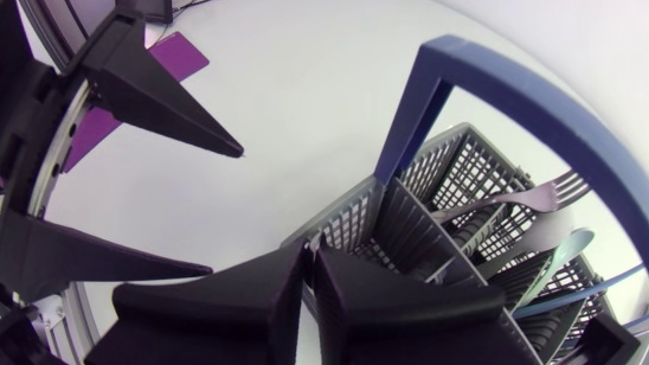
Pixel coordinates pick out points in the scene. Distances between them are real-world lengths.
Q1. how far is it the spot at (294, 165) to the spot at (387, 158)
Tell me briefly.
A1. Around 18.3 cm.

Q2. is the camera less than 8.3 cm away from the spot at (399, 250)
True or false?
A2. false

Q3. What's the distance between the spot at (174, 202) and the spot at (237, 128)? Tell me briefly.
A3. About 12.3 cm.

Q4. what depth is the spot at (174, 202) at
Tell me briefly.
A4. Somewhere near 28.0 cm.

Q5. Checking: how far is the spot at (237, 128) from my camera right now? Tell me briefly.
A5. 32.9 cm, roughly.

